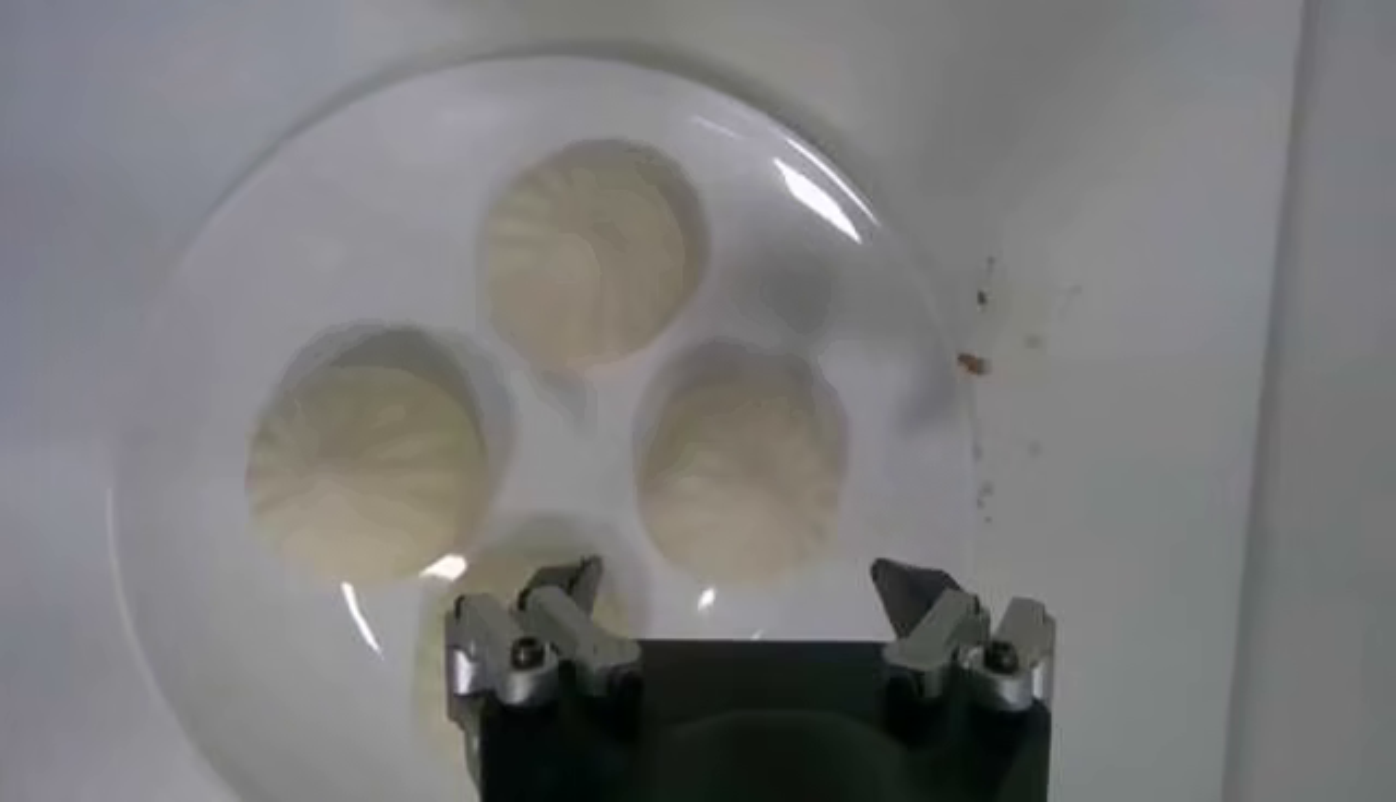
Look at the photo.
> What would you say the width of the baozi near (742, 460) is?
(A) 42 millimeters
(B) 82 millimeters
(C) 11 millimeters
(D) 22 millimeters
(B) 82 millimeters
> What is the depth value of the baozi near (742, 460)?
(A) 137 millimeters
(B) 200 millimeters
(C) 293 millimeters
(C) 293 millimeters
